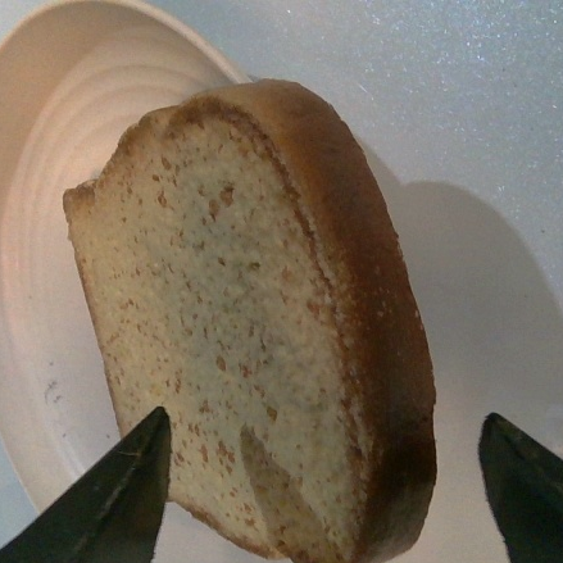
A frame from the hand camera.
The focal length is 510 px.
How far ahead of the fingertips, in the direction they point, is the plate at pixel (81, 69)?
0.116 m
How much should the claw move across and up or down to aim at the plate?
Left: 0.076 m, then up: 0.055 m
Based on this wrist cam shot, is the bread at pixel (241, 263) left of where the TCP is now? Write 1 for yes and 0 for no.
1
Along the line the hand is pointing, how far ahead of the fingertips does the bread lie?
0.013 m
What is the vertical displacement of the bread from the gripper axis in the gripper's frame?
Up: 0.029 m
